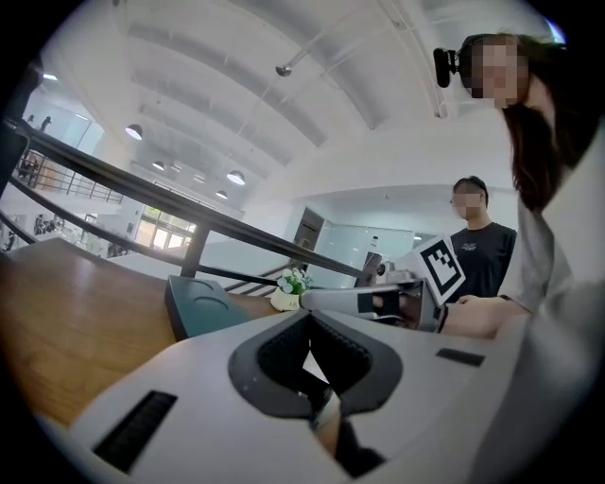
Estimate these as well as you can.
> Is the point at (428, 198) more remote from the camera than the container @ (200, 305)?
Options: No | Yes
Yes
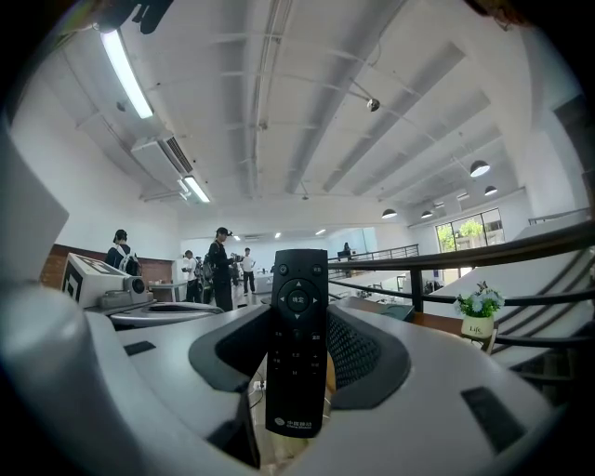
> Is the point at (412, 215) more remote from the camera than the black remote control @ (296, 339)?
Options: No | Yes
Yes
